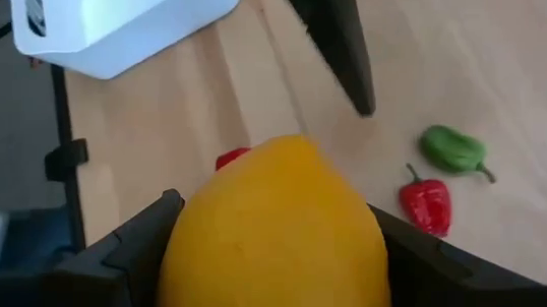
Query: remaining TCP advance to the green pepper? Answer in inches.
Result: About 3.6 in.
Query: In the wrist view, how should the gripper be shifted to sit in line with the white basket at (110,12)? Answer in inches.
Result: 5.9 in left and 2.8 in up.
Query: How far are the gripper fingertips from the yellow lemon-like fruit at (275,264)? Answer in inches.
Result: About 1.9 in.
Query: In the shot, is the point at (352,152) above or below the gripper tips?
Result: Above.
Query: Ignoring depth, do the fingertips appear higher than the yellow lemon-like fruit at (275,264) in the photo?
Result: Yes.
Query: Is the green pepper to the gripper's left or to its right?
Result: Right.
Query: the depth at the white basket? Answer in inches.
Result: About 14.0 in.
